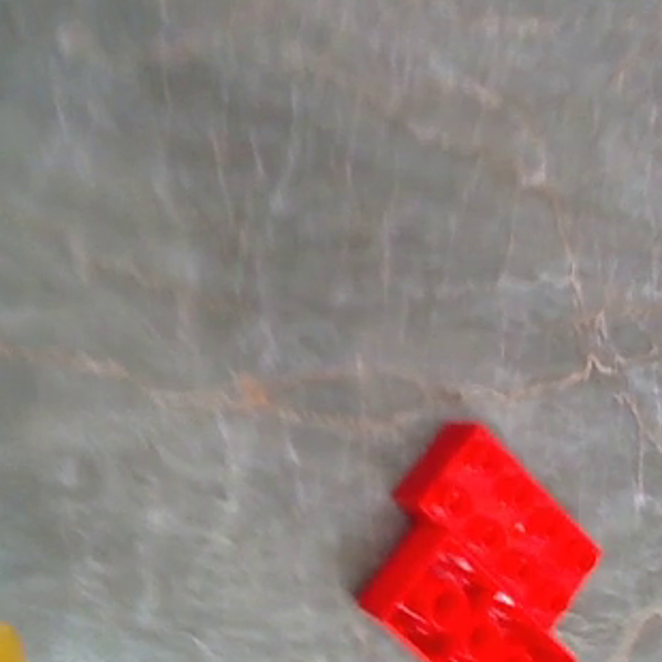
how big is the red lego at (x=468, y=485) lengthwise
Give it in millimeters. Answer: 65
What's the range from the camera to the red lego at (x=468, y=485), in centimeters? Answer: 25.0
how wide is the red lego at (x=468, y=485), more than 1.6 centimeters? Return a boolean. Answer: True
